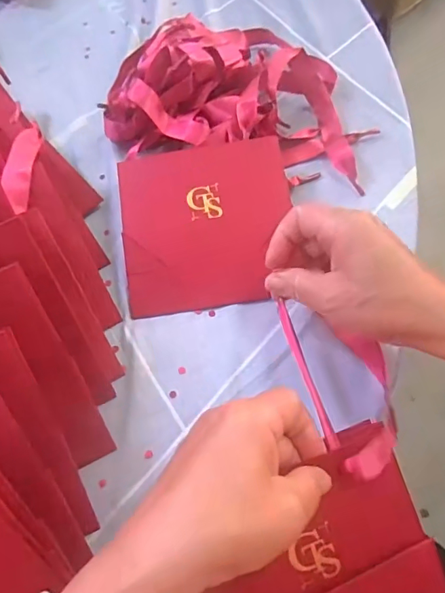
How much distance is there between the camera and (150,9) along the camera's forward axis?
56.6cm

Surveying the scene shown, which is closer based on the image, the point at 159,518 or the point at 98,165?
the point at 159,518

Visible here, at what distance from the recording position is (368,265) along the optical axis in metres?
0.28

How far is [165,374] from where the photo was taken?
0.34 m

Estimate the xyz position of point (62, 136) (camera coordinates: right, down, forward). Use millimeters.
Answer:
(-159, -160, 470)

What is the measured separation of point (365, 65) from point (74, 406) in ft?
1.47

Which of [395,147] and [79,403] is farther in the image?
[395,147]

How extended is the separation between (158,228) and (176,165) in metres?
0.06

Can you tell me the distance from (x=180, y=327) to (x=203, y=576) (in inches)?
7.51

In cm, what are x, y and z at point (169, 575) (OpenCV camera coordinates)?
(-2.1, 11.4, 19.2)

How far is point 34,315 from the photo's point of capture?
0.977 ft

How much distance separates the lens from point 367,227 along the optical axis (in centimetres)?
28.0

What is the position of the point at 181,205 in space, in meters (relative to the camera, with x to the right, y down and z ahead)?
(-0.034, -0.075, 0.390)

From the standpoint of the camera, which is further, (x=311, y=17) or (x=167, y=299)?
(x=311, y=17)

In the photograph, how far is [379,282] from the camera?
0.27 m

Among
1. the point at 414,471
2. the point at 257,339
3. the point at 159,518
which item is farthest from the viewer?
the point at 414,471

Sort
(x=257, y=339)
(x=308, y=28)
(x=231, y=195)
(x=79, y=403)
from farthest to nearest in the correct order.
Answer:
1. (x=308, y=28)
2. (x=231, y=195)
3. (x=257, y=339)
4. (x=79, y=403)

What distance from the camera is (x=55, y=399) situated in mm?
298

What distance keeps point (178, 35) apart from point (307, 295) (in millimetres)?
307

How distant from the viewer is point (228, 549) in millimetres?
198

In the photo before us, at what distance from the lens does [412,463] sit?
118.4 cm

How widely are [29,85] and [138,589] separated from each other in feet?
1.66

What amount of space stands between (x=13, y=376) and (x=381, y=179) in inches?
13.39
